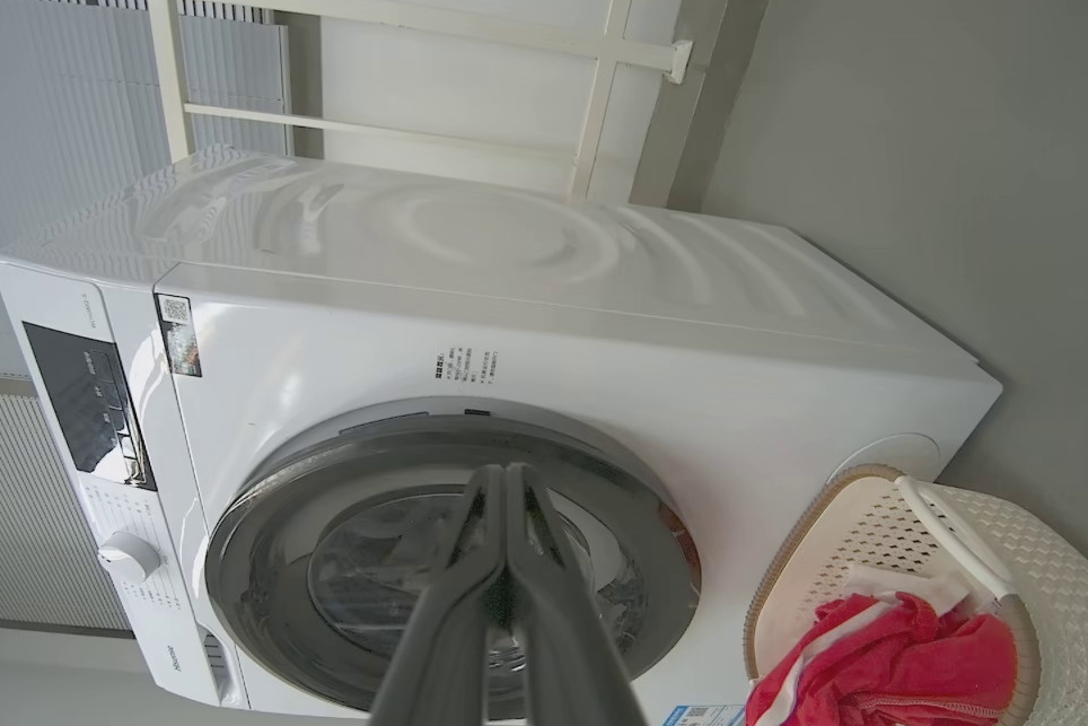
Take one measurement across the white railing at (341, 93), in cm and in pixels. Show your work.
Real span ≈ 91.6 cm
Edge pixels: (161, 93), (610, 93)
Span in the image = 610 − 161 = 449 px
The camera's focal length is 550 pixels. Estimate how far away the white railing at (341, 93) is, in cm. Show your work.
Distance = focal length × real span ÷ span in the image = 550 × 91.6 ÷ 449 = 112.2 cm
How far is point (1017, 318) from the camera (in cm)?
47.4
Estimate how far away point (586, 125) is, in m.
1.192
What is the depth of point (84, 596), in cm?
224.8
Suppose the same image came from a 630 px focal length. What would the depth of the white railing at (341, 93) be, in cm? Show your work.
Distance = focal length × real span ÷ span in the image = 630 × 91.6 ÷ 449 = 128.5 cm
